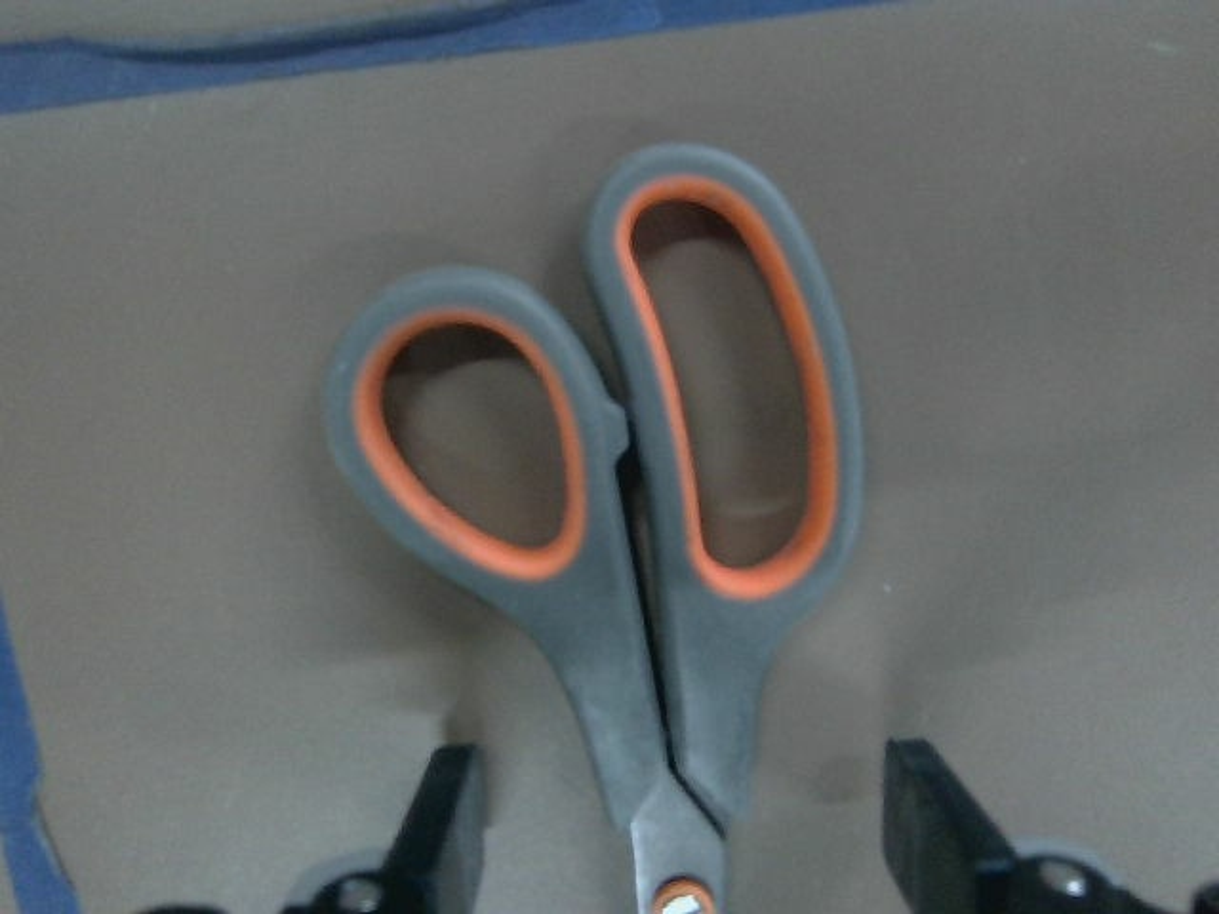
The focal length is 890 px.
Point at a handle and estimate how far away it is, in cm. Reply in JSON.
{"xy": [726, 617], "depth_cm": 14.2}
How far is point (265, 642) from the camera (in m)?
0.144
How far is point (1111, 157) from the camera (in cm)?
14.0
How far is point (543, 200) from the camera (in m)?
0.135
